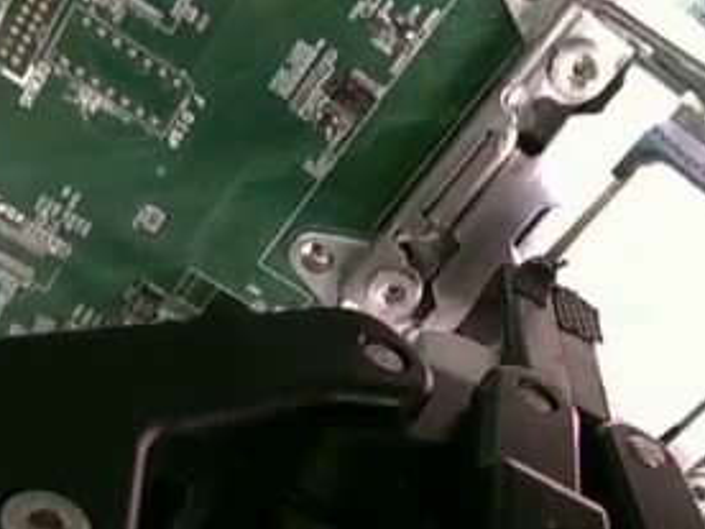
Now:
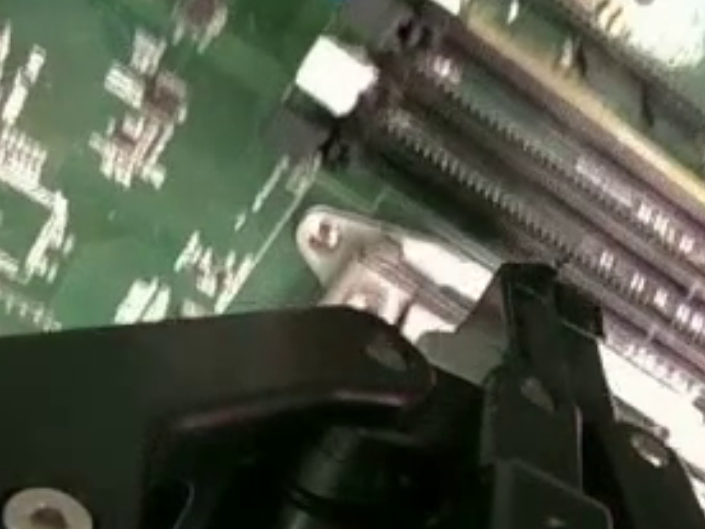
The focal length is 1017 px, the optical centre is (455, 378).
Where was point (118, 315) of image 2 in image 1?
[273, 83]
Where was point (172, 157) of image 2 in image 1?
out of view
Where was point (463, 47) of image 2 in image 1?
out of view
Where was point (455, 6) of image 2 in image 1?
out of view
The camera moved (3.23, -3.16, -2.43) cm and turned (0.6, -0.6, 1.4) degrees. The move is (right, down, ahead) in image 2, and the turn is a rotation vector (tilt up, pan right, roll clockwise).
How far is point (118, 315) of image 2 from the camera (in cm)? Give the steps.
Match in image 1: (273, 83)
Lens distortion: small
Without the rotation = (273, 83) rotated by (-0.6, 0.6, -1.4) degrees = (278, 99)
Shift in y = 99 - 315 = -216 px
Pixels from centre = 99 - 378 = -279 px
Depth = (focal length * move down - pixels from centre * move ahead) / shift = (1017 * (-3.16) - (-279) * (-2.43)) / (-216) = (-3213.72 - 677.97) / (-216) = -3891.69 / (-216) = 18.0 cm
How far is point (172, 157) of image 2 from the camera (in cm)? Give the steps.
Match in image 1: out of view, so can't triangulate
Depth by eye ~ 16.0 cm
